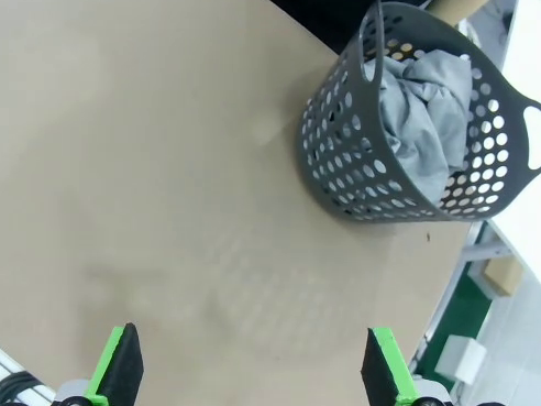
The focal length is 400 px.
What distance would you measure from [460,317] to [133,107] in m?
1.574

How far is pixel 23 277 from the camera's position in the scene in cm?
36.9

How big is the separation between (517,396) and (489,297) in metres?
0.474

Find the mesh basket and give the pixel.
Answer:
(343,160)

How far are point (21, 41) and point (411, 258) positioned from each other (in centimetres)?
61.9

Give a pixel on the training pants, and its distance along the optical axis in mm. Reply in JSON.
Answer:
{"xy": [420, 114], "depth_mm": 426}

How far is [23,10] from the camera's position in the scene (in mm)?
418

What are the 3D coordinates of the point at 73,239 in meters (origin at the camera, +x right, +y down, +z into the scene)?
(-0.216, 0.038, 0.397)

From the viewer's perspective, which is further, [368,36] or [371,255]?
[371,255]

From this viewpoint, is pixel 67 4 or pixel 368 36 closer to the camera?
pixel 368 36

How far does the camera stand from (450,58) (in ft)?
1.408

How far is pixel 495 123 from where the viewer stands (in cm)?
43.7

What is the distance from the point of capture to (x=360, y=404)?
48.4 cm

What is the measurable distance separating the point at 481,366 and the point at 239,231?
1.440m

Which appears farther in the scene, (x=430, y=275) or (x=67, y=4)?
(x=430, y=275)

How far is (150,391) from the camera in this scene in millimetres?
395

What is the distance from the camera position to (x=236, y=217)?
47.1 cm

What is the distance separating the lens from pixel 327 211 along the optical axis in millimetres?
517

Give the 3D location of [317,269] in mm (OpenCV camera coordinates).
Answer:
(60, 83, 496)
